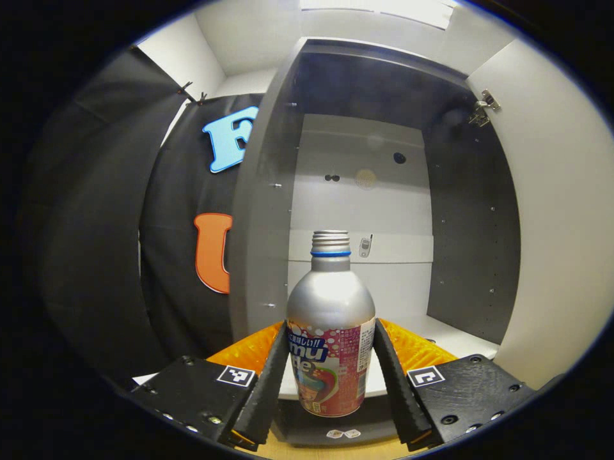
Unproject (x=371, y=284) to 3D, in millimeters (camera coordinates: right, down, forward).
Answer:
(134, 132, 401)

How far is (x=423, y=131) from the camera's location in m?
0.439

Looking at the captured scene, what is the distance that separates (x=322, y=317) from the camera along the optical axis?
10.5 centimetres

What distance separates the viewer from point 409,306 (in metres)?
0.395

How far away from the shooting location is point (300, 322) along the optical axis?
109 mm

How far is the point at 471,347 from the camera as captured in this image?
18.8 centimetres

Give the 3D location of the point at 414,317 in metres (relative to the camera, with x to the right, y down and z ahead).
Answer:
(0.243, 0.235, 0.390)

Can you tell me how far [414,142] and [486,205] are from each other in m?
0.305

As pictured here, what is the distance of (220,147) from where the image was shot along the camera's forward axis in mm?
677

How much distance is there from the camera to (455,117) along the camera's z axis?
28.3 cm

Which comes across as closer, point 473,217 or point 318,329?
point 318,329

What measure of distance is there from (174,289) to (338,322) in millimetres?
691

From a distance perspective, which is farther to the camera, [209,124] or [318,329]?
[209,124]

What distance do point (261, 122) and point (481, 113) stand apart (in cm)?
36.2

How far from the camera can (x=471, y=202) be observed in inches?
10.93

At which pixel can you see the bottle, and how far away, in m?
[330, 338], 0.100 m

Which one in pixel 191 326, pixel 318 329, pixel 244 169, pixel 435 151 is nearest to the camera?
pixel 318 329

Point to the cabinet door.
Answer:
(564, 217)

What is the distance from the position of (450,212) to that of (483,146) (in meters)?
0.175
